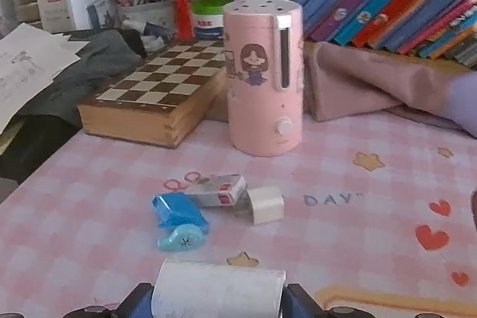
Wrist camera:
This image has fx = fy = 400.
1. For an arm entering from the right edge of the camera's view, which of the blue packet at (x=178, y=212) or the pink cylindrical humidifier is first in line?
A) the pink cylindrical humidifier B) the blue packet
A
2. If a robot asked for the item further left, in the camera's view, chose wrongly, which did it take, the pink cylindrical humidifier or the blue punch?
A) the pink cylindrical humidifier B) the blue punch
A
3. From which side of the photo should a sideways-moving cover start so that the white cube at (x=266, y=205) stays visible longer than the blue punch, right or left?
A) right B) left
B
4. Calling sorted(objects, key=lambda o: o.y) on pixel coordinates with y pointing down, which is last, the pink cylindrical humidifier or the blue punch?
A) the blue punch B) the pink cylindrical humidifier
A
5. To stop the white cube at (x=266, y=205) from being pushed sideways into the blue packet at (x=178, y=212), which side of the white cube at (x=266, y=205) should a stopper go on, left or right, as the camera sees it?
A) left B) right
A
